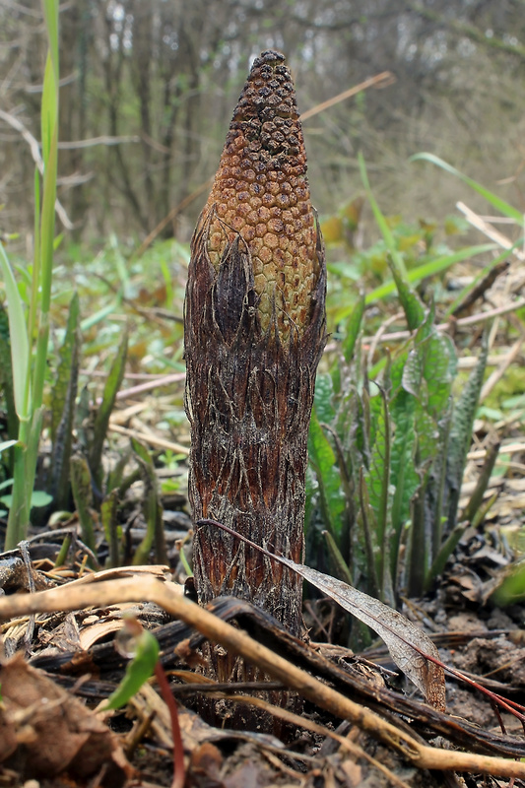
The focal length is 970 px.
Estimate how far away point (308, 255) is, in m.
0.127
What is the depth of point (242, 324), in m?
0.124
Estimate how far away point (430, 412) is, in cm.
18.5
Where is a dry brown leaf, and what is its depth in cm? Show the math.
Pixel: (388, 631)
Endpoints: (276, 557), (445, 706)
Span in the image = √((445 - 276)² + (706 - 557)²) = 225 px
Actual span ≈ 3.1 cm
Depth = focal length × actual span / span in the image = 970 × 3.1 / 225 = 13.4 cm
